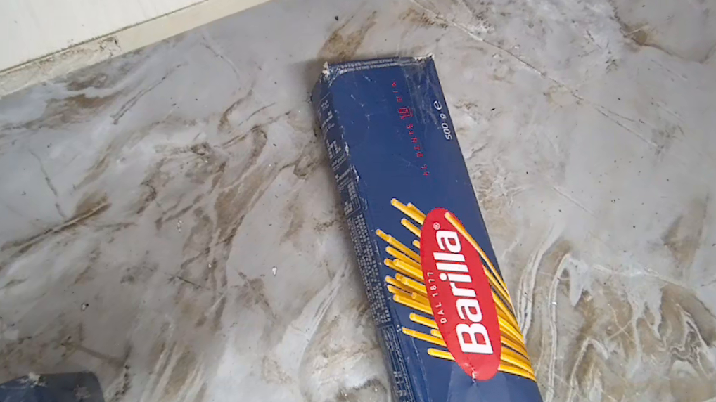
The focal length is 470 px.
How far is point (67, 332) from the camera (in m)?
0.245
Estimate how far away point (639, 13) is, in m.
0.360
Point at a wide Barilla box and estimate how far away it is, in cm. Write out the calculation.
Position in the image: (463, 378)
Endpoints: (384, 345), (513, 311)
Apparent span = √((513 − 384)² + (345 − 311)²) = 133 px
Real span ≈ 6.8 cm
Distance = focal length × real span ÷ apparent span = 470 × 6.8 ÷ 133 = 24.0 cm
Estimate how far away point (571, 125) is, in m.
0.323
